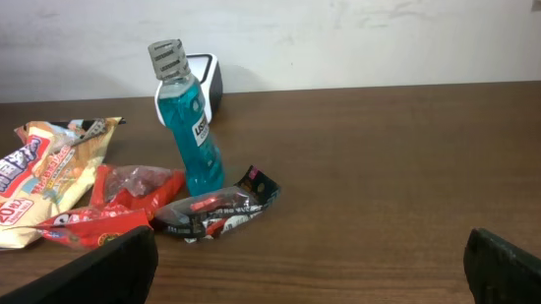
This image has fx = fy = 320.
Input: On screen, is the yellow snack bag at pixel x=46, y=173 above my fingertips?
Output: yes
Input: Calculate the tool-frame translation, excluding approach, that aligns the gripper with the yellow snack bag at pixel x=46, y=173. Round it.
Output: 12 inches left and 5 inches down
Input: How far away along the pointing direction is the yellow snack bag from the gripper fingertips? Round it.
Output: 9 inches
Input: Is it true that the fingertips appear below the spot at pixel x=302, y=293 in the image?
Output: no
